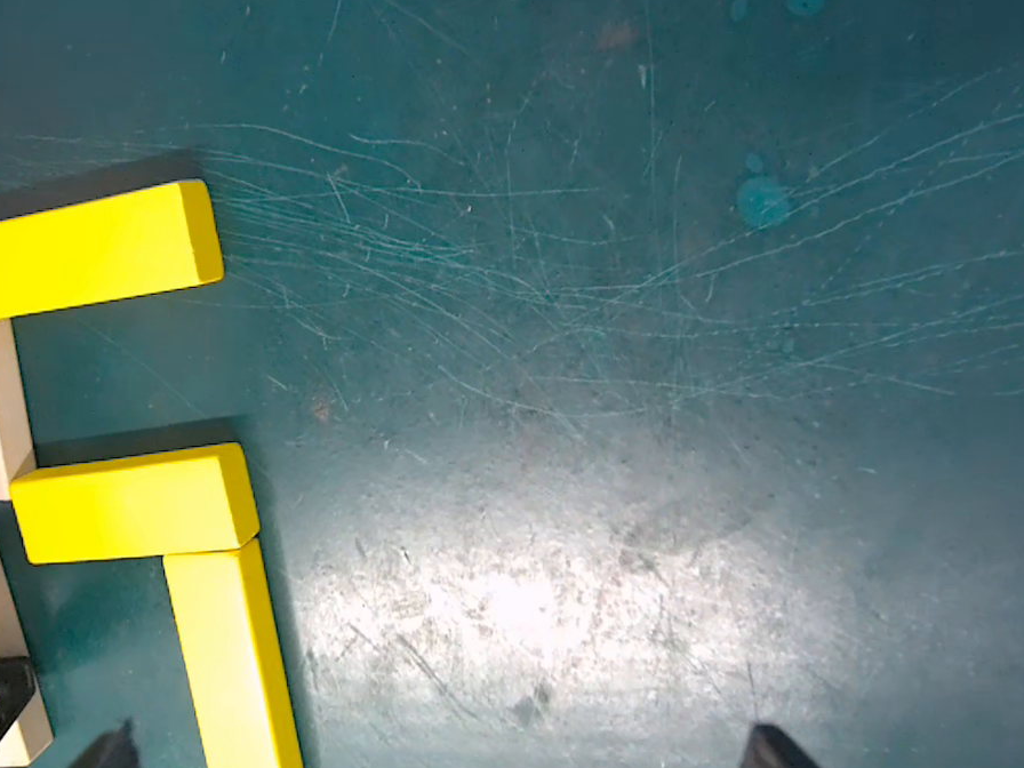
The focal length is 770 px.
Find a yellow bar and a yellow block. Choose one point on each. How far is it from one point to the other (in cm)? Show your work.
Yellow bar: at (168, 502), depth ≈ 24.9 cm
Yellow block: at (122, 245), depth ≈ 23.8 cm
Gap across the image ≈ 7.7 cm
Depth gap = 24.9 - 23.8 = 1.1 cm
Total distance = √(gap across the image² + depth gap²) = √(7.7² + 1.1²) = 7.8 cm
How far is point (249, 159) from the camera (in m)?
0.234
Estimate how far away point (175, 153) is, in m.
0.241
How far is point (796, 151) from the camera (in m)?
0.191
